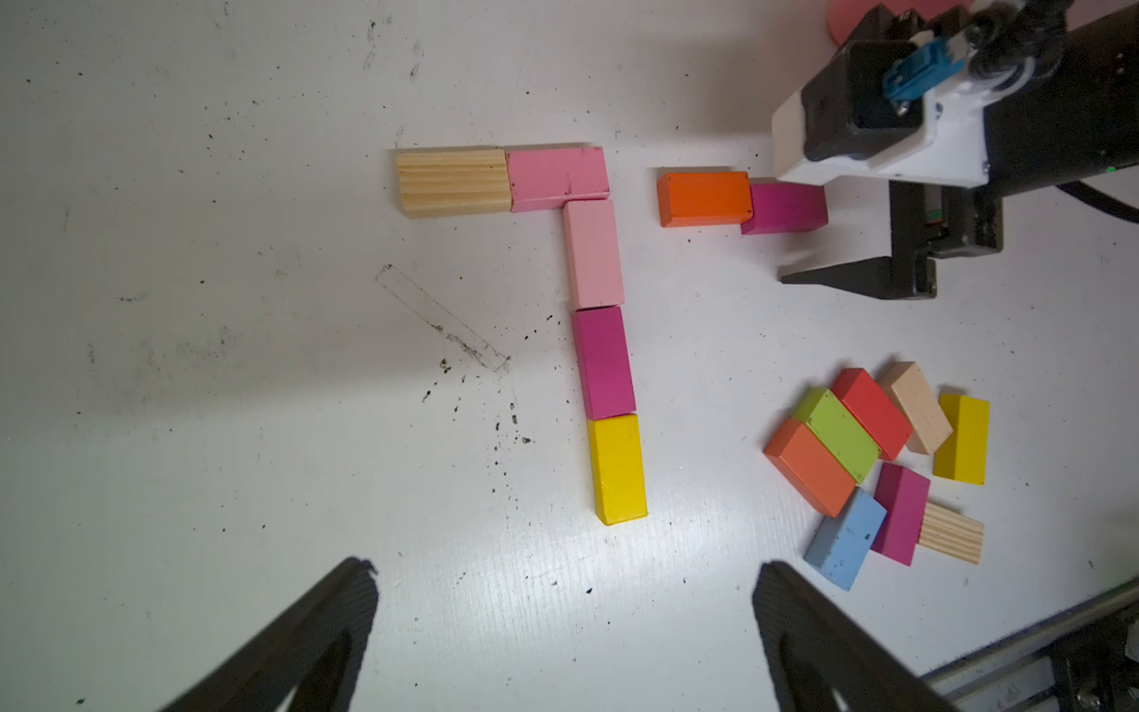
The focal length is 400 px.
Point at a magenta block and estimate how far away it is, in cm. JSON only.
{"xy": [789, 206], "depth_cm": 27.2}
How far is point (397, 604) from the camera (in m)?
0.216
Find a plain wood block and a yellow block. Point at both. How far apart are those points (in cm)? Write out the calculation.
Plain wood block: pixel (448, 181), depth ≈ 22.0 cm
Yellow block: pixel (614, 434), depth ≈ 23.6 cm
Difference in the image plane ≈ 16.4 cm
Depth difference = 23.6 - 22.0 = 1.6 cm
Distance = sqrt(difference in the image plane^2 + depth difference^2) = sqrt(16.4^2 + 1.6^2) = 16.5 cm
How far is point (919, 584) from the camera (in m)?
0.294
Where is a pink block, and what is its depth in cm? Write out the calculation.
Position in the image: (555, 176)
Edge pixels: (510, 182), (607, 173)
Apparent size = sqrt((607 - 510)^2 + (182 - 173)^2) = 97 px
Actual size ≈ 5.9 cm
Distance = focal length * actual size / apparent size = 400 * 5.9 / 97 = 24.3 cm
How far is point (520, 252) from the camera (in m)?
0.243
